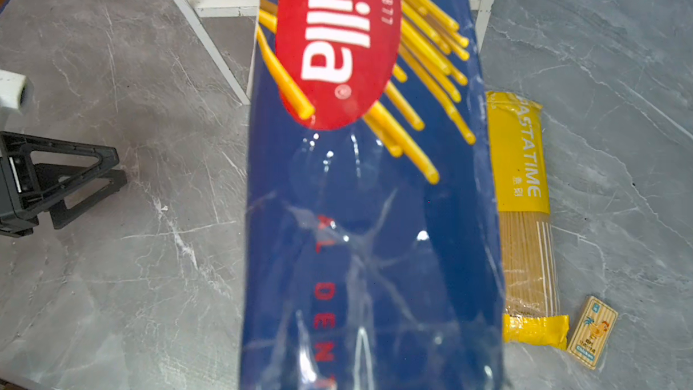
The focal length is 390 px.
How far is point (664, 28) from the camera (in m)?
0.533
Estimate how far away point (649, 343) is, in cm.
39.4
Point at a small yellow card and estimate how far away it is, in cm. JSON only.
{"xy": [600, 315], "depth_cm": 39.2}
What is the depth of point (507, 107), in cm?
46.6
